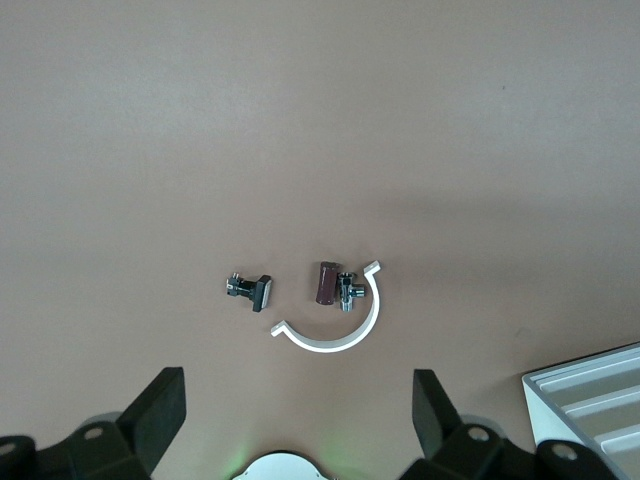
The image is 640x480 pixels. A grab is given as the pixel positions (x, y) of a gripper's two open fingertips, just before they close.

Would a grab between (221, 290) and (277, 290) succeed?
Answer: Yes

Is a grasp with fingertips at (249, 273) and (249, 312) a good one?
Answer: Yes

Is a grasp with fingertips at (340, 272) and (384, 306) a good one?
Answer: No

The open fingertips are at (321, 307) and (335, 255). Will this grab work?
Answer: Yes

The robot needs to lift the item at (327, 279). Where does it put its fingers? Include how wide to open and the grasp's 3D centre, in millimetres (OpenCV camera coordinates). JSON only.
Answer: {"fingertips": [[329, 307], [348, 265]], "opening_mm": 75, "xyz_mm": [24, 65, 600]}

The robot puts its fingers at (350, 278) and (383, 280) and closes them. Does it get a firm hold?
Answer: No

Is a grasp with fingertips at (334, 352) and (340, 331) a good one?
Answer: Yes

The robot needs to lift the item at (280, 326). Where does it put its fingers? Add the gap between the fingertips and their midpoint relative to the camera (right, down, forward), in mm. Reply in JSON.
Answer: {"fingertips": [[341, 329], [373, 333]], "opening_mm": 52, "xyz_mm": [55, 139, 621]}

